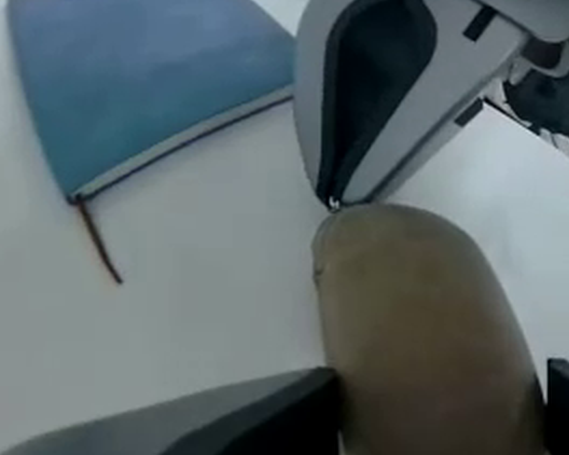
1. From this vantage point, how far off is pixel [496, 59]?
0.081 m
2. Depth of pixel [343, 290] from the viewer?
0.100 m
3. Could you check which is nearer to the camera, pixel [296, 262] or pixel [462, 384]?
pixel [462, 384]
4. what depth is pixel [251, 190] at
0.164 m
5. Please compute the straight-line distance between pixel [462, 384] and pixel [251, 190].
0.126 m
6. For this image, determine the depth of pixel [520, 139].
0.235 m
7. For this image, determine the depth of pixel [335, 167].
0.134 m
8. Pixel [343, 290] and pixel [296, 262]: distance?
0.054 m
